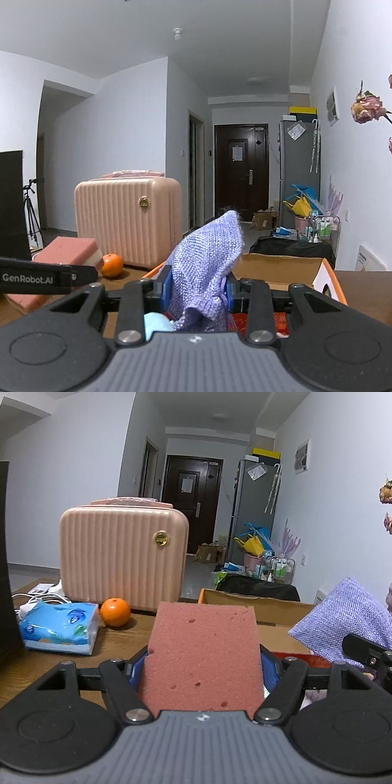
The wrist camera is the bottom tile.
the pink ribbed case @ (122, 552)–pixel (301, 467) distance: 7.2 feet
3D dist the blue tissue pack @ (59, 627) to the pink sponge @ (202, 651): 1.0 feet
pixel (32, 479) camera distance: 7.6 feet
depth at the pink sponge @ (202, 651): 0.4 feet
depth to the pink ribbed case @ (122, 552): 1.5 feet
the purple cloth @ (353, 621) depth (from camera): 0.5 feet
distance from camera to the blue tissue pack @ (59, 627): 1.1 feet
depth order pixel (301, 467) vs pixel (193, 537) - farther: pixel (193, 537)
